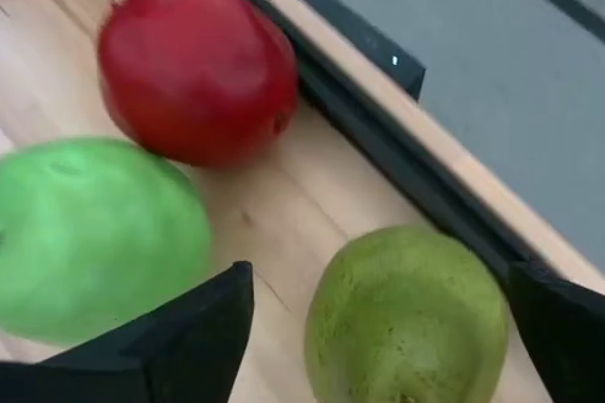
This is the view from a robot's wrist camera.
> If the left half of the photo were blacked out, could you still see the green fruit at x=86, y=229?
no
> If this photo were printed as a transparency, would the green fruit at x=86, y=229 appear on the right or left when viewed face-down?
right
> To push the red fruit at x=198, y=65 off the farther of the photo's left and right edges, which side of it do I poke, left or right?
left
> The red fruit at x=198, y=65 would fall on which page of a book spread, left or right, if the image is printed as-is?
left
